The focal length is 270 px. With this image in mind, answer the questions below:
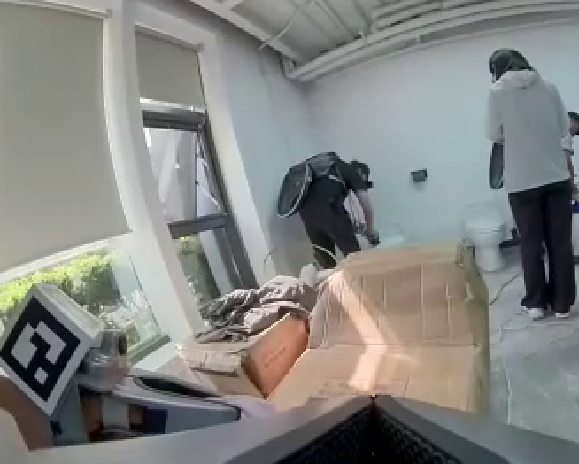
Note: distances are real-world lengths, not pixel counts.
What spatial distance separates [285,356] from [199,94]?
6.851ft

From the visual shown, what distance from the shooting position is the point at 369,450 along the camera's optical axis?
0.083 m

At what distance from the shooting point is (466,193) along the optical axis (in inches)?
95.46

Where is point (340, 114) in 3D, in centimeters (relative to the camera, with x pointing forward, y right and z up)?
(307.5, 54.1, 140.0)

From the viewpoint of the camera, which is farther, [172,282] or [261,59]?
[261,59]

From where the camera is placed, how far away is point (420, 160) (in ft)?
8.737

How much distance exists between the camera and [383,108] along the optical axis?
280.0 cm

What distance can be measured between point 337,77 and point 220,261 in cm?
243.1

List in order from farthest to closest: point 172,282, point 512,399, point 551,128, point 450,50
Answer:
point 450,50 > point 172,282 > point 551,128 > point 512,399

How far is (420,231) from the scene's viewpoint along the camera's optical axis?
2.784 metres

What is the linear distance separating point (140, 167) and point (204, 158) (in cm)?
83.5

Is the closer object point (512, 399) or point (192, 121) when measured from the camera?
point (512, 399)

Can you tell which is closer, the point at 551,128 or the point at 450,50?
the point at 551,128

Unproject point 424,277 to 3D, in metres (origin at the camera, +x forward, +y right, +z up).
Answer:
(0.769, 0.422, -0.140)

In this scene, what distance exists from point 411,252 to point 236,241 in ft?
5.333

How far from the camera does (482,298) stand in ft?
2.293

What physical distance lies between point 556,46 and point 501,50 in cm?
188.7

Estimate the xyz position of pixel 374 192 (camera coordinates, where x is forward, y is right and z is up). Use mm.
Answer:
(3019, 959, 482)

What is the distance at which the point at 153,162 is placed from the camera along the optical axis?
1932 millimetres

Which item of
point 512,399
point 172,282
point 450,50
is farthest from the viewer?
point 450,50

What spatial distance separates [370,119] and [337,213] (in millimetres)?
1500

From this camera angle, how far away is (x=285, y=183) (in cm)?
225.5

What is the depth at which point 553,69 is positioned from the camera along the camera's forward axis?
1.678 metres
